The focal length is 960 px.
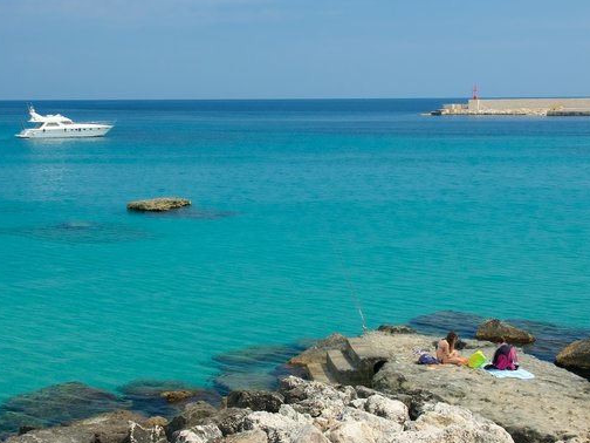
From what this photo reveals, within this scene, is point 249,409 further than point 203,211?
No

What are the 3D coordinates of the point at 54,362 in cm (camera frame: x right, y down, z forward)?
(-532, 312, 2103)

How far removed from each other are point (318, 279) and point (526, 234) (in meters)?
13.0

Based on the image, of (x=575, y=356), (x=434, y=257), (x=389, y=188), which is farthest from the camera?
(x=389, y=188)

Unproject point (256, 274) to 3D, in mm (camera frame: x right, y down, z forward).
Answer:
(-1247, 1743, 31448)

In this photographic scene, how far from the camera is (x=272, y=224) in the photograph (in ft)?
141

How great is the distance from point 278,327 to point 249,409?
9.25 metres

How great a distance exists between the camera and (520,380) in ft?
59.4

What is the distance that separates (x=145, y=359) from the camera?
70.4ft

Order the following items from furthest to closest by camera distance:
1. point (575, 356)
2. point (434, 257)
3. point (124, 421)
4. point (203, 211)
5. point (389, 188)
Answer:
point (389, 188) > point (203, 211) > point (434, 257) > point (575, 356) > point (124, 421)

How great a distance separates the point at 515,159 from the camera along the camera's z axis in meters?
80.6

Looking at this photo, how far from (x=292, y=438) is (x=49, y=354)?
10.1m

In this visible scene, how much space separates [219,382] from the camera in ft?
65.3

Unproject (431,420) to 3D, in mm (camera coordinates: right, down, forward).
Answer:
(2088, 3044, 14798)

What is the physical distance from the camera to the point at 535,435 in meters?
15.5

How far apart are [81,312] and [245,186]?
3314 centimetres

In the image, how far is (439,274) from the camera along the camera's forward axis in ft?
104

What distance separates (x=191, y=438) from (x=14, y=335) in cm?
1156

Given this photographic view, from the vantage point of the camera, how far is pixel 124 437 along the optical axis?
13.9 meters

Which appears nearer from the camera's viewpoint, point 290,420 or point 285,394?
point 290,420

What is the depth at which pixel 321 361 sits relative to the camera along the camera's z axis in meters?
21.2

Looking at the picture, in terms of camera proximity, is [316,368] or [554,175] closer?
[316,368]

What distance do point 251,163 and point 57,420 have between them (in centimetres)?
5921
